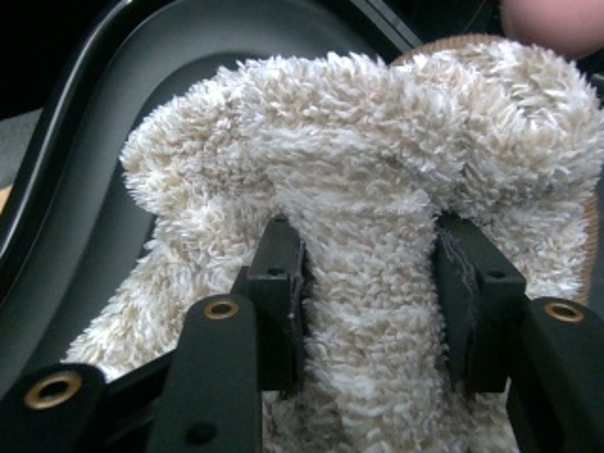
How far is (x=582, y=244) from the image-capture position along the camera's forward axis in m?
0.117

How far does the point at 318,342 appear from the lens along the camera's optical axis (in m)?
0.089

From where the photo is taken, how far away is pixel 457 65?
0.357 ft

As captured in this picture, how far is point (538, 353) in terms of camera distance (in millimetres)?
63

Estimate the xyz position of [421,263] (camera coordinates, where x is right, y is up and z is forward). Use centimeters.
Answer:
(2.8, -0.9, 9.4)

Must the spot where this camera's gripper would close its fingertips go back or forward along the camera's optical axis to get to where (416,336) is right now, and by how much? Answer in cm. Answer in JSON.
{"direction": "back", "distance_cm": 2.5}

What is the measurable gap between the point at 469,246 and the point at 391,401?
0.036 m

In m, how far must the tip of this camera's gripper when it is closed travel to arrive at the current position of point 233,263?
0.036

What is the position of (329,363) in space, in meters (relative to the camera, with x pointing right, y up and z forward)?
(0.006, -0.029, 0.087)

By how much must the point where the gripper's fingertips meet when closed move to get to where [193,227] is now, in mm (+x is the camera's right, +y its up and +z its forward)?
(-47, 6, 10)

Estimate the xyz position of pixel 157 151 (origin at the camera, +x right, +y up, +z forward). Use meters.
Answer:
(-0.042, 0.022, 0.123)

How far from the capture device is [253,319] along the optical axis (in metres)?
0.071

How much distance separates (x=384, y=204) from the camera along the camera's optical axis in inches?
3.72

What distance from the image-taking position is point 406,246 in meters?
0.094

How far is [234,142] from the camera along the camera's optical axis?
0.378ft

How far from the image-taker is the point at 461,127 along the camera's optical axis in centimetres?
9.8

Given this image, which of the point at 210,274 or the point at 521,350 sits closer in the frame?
the point at 521,350

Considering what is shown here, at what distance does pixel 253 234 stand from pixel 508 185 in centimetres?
7.1

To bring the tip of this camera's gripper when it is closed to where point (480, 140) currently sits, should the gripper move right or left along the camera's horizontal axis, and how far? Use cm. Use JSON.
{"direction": "right", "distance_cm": 2.9}

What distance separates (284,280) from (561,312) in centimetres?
5.0

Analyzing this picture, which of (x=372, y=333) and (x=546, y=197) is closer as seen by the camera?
(x=372, y=333)

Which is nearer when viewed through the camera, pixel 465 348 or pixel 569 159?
pixel 465 348

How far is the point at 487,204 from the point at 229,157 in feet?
0.240

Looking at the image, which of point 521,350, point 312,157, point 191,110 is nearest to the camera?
point 521,350

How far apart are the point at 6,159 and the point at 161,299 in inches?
49.38

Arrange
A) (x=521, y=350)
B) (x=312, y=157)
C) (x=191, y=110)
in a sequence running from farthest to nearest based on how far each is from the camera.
1. (x=191, y=110)
2. (x=312, y=157)
3. (x=521, y=350)

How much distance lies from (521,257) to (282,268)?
0.078 meters
